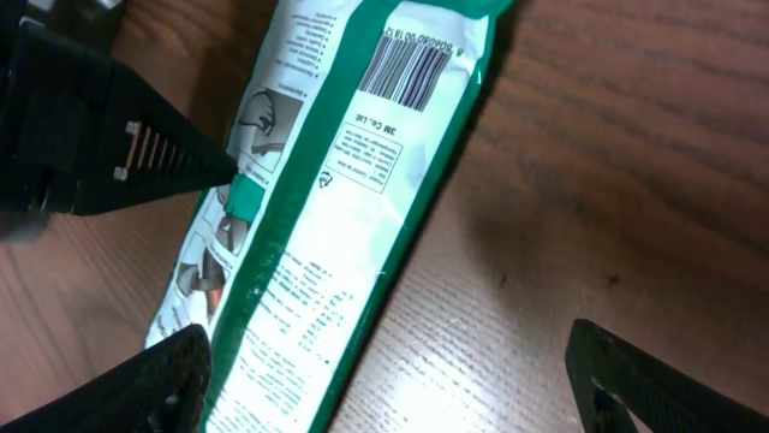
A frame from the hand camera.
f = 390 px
- Euclidean distance to the green pack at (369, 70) from fingertips: 138 millimeters
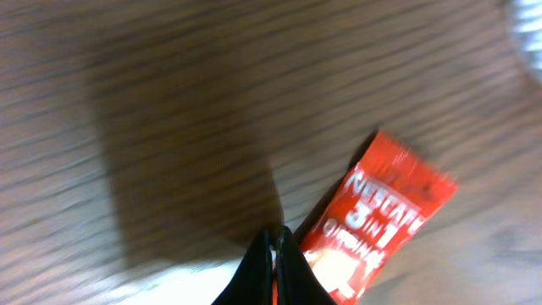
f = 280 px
- Euclidean distance to the thin red packet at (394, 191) from fingertips: 50 millimeters
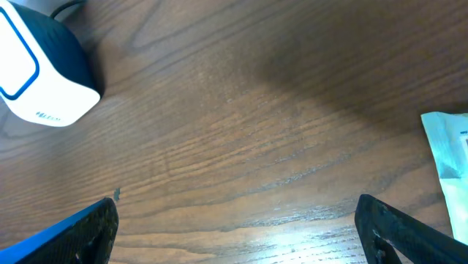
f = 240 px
- Euclidean distance to the pale green wipes packet from fingertips: 149 millimeters
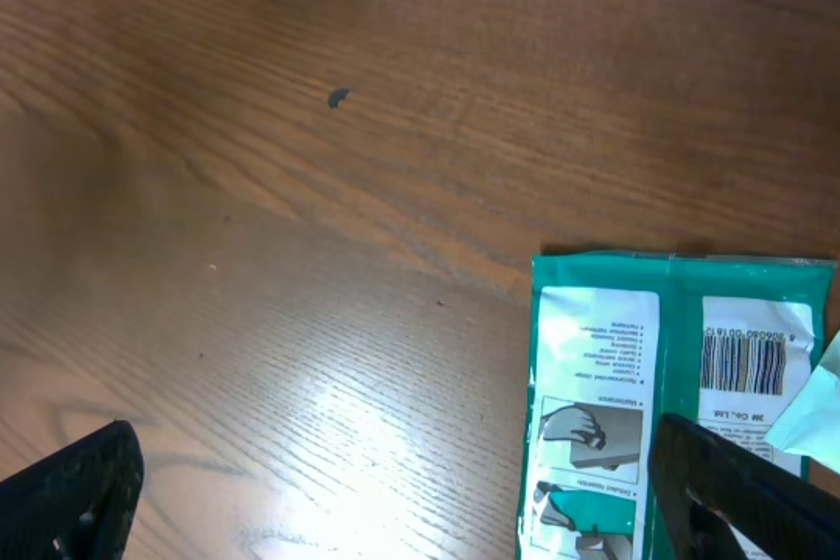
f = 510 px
- Euclidean distance to the green pack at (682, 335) from fingertips: 221 millimeters
